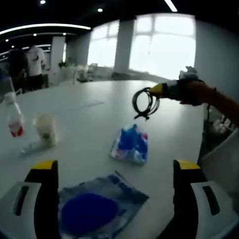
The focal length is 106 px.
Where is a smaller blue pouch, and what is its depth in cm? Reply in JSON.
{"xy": [130, 144], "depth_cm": 29.9}
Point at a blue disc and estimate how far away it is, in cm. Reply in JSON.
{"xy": [93, 206], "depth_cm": 13.7}
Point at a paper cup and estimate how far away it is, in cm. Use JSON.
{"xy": [45, 129], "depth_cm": 23.2}
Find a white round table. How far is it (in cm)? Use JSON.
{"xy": [91, 124], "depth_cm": 40.0}
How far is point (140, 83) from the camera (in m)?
1.457
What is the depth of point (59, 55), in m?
4.165
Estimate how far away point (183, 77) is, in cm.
26.2
